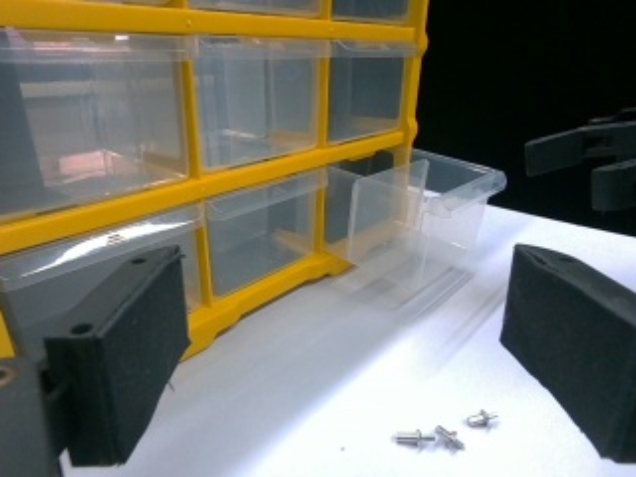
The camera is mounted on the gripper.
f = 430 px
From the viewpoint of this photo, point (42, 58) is 184 mm away.
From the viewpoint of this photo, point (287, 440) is 237 mm away.
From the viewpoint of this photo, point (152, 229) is 247 mm away.
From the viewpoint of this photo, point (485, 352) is 314 mm away.
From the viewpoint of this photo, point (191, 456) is 224 mm away.
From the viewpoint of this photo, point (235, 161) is 295 mm away.
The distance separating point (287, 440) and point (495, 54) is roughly 808 mm.
